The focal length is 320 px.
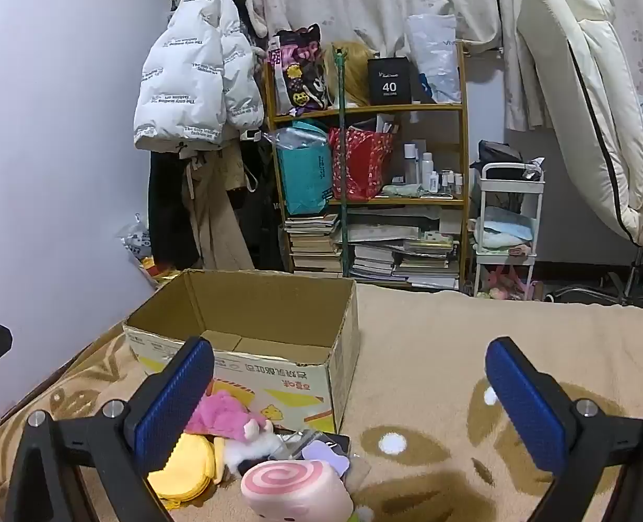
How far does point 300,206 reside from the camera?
1.166m

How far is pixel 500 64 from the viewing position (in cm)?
94.9

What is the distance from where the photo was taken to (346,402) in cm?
34.3

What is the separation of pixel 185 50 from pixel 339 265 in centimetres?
95.4

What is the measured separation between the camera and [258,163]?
1.312 metres

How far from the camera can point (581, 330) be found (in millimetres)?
361

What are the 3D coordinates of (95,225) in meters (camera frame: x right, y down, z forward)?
(-0.911, -0.129, 1.056)

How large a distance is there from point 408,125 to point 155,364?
48.88 inches

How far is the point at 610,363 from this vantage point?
283mm

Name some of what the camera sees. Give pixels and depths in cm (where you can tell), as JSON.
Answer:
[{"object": "wooden shelf", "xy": [403, 202], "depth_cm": 107.3}, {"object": "small white trolley", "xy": [508, 228], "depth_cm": 89.3}, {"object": "cream recliner chair", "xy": [623, 134]}, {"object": "pink swirl-roll plush", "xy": [294, 495], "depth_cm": 18.0}]

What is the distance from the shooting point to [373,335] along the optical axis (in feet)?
1.485

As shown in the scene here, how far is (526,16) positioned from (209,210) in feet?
4.325

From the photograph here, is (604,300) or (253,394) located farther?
(604,300)

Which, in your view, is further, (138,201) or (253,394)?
(138,201)

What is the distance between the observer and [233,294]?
427mm

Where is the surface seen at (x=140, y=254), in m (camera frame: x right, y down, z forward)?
(-0.726, -0.018, 1.149)

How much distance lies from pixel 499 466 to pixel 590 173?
762mm

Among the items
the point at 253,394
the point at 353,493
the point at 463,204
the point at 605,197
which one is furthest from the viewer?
the point at 463,204
